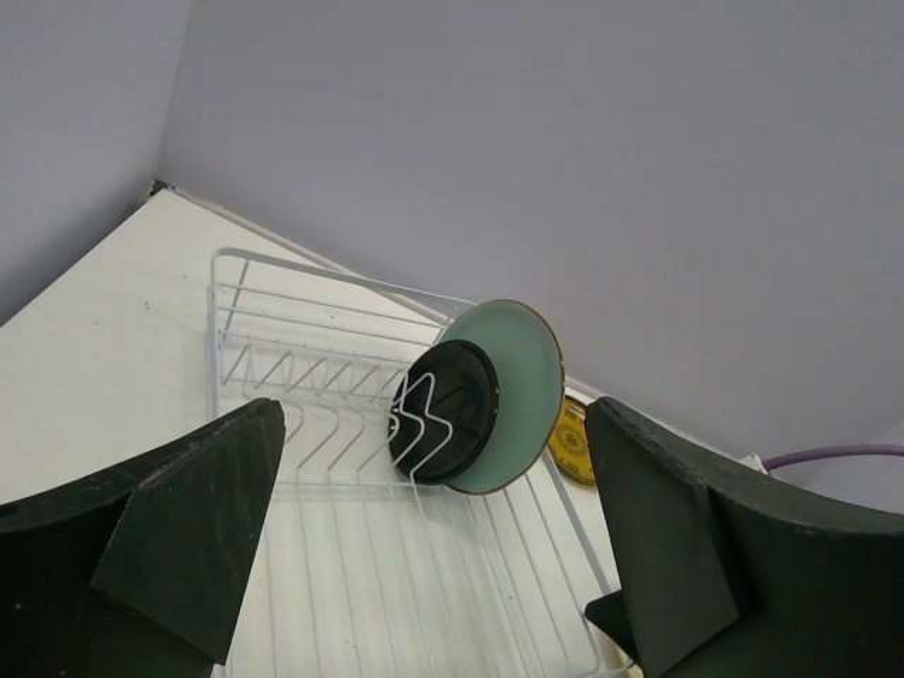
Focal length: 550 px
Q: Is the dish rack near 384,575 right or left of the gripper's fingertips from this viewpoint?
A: Left
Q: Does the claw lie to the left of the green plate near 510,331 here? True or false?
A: True
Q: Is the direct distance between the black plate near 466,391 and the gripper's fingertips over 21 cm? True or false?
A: True
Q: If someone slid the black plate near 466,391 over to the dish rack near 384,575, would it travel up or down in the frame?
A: Down
